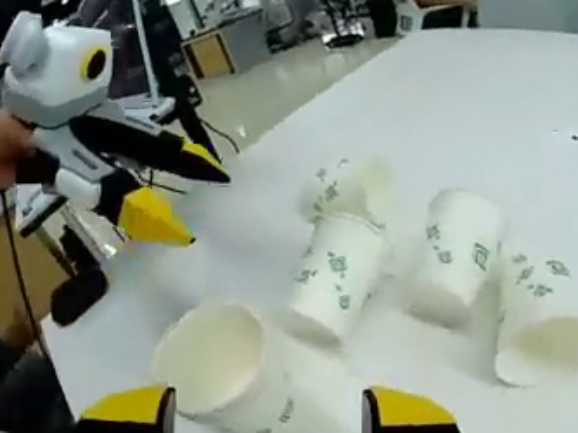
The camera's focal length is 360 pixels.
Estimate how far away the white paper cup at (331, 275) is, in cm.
26.9
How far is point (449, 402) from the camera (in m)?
0.192
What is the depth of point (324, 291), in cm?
24.7
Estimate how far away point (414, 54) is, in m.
0.766
